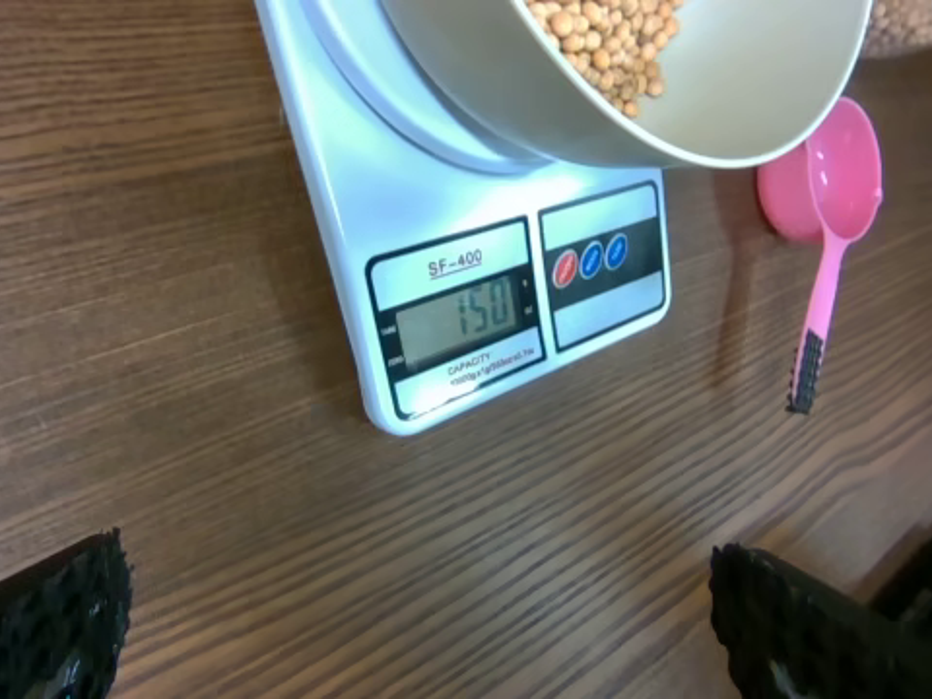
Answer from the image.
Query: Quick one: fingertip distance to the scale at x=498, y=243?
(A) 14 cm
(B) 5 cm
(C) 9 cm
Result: A
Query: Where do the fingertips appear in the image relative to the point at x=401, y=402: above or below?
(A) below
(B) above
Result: A
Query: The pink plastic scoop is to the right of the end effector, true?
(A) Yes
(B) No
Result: A
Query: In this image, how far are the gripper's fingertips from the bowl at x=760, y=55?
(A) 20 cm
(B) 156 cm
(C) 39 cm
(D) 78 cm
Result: A
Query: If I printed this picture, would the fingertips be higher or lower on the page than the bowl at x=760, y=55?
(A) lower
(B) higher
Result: A
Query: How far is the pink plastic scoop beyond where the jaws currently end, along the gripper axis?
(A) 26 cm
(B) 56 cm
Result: A
